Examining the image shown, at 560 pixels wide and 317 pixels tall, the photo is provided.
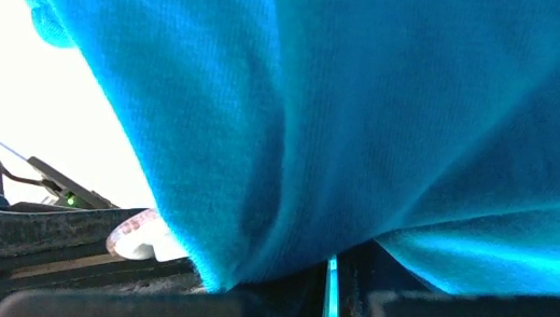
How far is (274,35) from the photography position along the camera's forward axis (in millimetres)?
72

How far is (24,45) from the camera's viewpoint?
264mm

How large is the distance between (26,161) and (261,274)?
615mm

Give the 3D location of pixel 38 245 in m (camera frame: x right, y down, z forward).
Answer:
(-0.045, 0.016, 0.094)

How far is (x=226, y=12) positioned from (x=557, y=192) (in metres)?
0.079

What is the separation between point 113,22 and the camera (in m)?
0.069

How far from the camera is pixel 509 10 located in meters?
0.077

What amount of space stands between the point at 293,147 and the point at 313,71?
0.51 inches

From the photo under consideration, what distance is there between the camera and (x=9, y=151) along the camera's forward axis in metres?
0.701

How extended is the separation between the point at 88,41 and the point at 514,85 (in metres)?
0.075

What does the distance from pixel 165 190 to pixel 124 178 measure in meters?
0.323

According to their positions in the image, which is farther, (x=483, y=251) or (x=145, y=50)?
(x=483, y=251)

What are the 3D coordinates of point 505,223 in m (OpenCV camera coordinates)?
(0.056, 0.016, 0.111)

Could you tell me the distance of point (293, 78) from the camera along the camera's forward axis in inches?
2.92

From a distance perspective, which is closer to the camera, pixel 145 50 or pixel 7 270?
pixel 145 50

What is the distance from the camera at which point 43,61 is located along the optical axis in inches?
10.49

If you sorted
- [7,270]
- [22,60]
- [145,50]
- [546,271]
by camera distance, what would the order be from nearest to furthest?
[145,50] → [7,270] → [546,271] → [22,60]

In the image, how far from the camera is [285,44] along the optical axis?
2.85 inches

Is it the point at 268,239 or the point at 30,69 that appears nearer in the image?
the point at 268,239

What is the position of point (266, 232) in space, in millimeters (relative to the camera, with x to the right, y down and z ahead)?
(-2, 13, 84)

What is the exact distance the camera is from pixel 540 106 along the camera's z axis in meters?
0.087

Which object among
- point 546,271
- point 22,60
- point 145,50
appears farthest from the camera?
point 22,60

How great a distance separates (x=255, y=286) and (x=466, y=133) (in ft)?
0.169
